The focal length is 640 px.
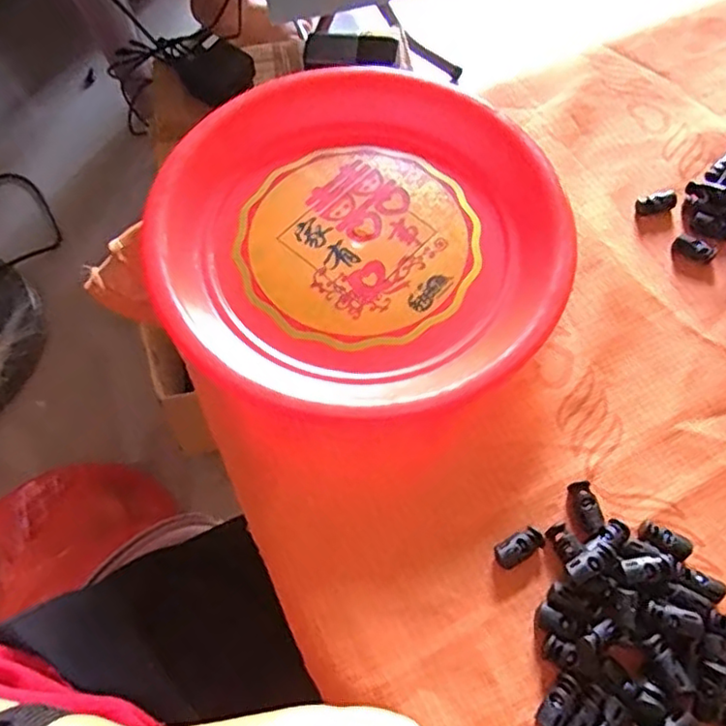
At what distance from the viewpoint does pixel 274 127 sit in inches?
17.25

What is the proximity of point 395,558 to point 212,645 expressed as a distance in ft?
0.490

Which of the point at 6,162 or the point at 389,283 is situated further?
the point at 6,162

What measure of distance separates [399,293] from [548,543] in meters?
0.170

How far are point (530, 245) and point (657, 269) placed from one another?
0.099 metres

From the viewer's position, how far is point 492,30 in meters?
1.130

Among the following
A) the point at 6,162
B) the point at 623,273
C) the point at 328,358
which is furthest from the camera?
the point at 6,162

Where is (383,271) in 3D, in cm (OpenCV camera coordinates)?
(1.3, -5.8, 40.2)

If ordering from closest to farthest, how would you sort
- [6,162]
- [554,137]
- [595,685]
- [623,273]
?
[595,685]
[623,273]
[554,137]
[6,162]

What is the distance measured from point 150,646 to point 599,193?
0.430 m

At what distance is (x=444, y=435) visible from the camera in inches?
14.51

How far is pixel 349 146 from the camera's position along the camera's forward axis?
0.447 m

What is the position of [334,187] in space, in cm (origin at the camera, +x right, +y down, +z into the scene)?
(-1.9, -11.9, 43.2)

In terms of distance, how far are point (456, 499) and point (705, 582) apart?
137mm

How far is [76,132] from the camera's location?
1.115 meters

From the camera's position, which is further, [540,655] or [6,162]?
[6,162]

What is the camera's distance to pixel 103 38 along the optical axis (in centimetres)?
118.5

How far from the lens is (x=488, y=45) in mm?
1148

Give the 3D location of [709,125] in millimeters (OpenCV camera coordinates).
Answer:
(263, -181, 484)

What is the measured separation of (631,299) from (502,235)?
95 millimetres

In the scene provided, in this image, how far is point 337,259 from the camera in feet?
1.332

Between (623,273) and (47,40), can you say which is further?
(47,40)

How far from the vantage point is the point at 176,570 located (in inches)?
16.81
